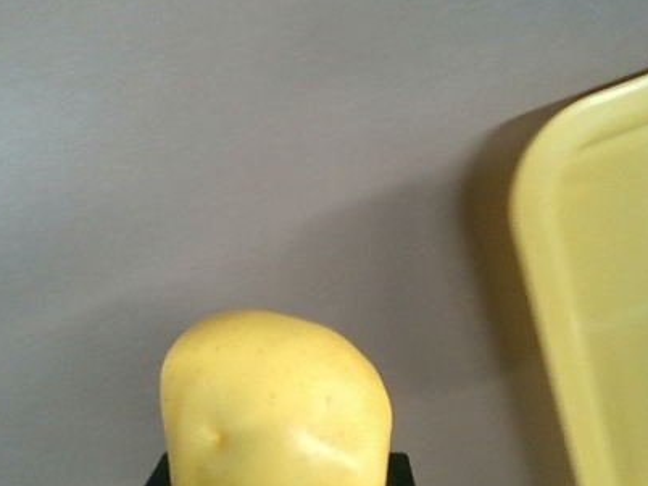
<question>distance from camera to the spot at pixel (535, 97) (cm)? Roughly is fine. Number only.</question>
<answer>24</answer>
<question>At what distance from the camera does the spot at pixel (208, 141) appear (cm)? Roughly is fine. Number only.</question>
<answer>23</answer>
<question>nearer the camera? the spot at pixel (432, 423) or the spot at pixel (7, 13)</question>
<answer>spot at pixel (7, 13)</answer>
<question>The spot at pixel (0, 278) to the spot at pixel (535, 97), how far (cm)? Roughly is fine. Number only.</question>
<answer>21</answer>
